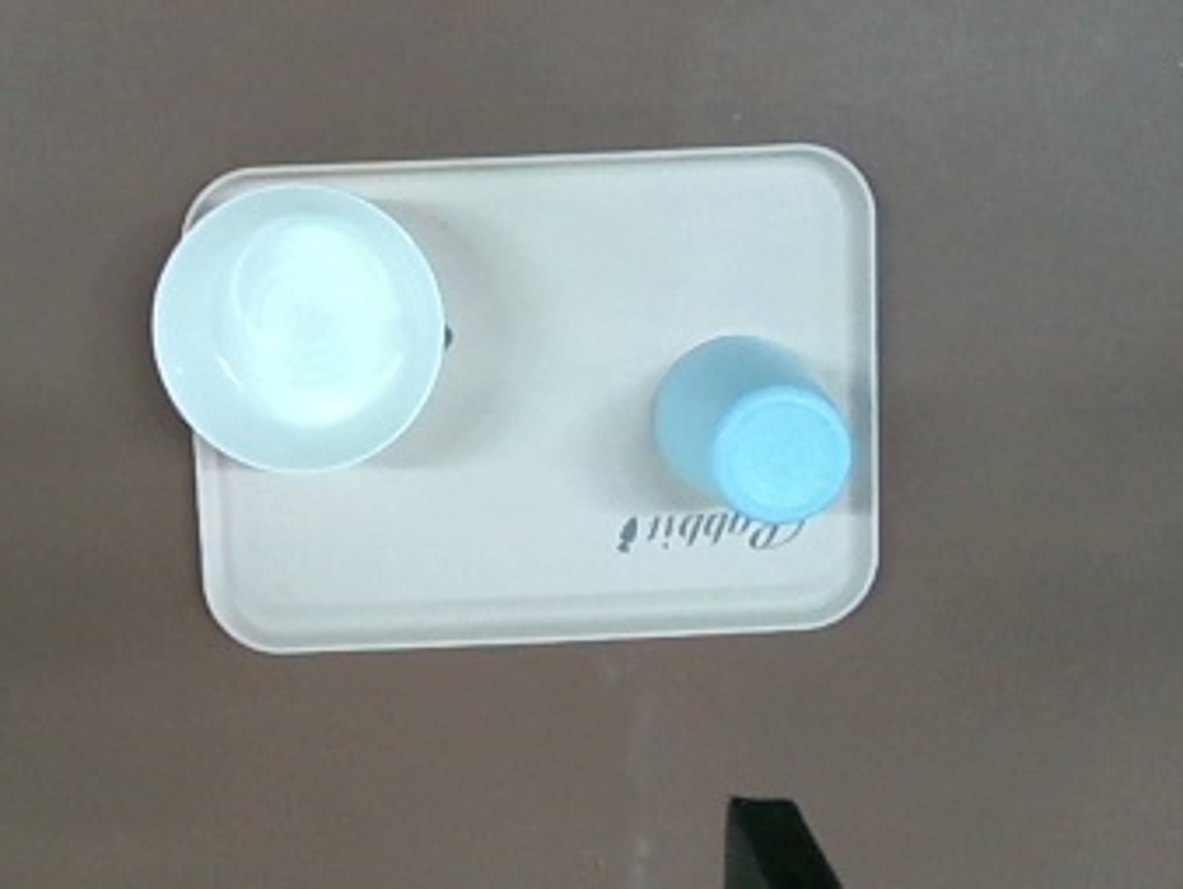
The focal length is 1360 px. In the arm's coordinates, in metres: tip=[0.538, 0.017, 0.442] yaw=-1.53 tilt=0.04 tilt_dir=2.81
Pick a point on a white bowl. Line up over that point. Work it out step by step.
White bowl: pixel (299, 330)
Where the gripper would land: (407, 340)
Offset right in the image ≈ -0.047 m
Offset up in the image ≈ 0.004 m
Image right, in the arm's axes = (cos(yaw), sin(yaw)) = (cos(-1.53), sin(-1.53)) = (0.041, -0.999)
Image up, in the arm's axes = (-sin(yaw), cos(yaw)) = (0.999, 0.041)
Move = offset right * image right + offset up * image up = -0.047 * (0.041, -0.999) + 0.004 * (0.999, 0.041) = (0.002, 0.047) m
Target = tip + move = (0.538, 0.017) + (0.002, 0.047) = (0.540, 0.064) m
Distance to move = sqrt(0.002^2 + 0.047^2) = 0.047 m
Lined up to begin with (within 0.02 m)? 0.047 >= 0.02, so no
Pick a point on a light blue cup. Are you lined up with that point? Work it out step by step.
Light blue cup: pixel (754, 442)
Where the gripper would land: (407, 340)
Offset right in the image ≈ 0.135 m
Offset up in the image ≈ -0.034 m
Image right, in the arm's axes = (cos(yaw), sin(yaw)) = (cos(-1.53), sin(-1.53)) = (0.041, -0.999)
Image up, in the arm's axes = (-sin(yaw), cos(yaw)) = (0.999, 0.041)
Move = offset right * image right + offset up * image up = 0.135 * (0.041, -0.999) + (-0.034) * (0.999, 0.041) = (-0.028, -0.136) m
Target = tip + move = (0.538, 0.017) + (-0.028, -0.136) = (0.510, -0.119) m
Distance to move = sqrt((-0.028)^2 + (-0.136)^2) = 0.139 m
Lined up (within 0.02 m)? 0.139 >= 0.02, so no
